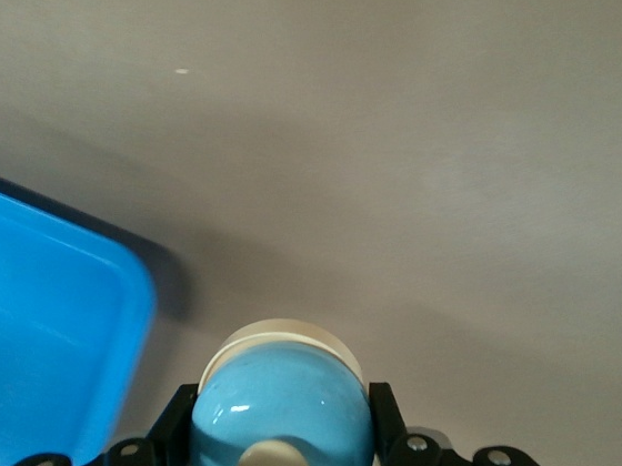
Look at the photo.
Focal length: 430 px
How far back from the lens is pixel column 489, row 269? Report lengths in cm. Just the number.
26.6
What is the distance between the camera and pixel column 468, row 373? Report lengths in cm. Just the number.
27.8
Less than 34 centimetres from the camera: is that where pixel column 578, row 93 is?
Yes
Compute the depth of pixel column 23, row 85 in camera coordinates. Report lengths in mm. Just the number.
263
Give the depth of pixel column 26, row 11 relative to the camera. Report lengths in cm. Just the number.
25.6
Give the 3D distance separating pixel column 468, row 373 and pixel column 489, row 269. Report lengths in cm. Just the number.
7.1
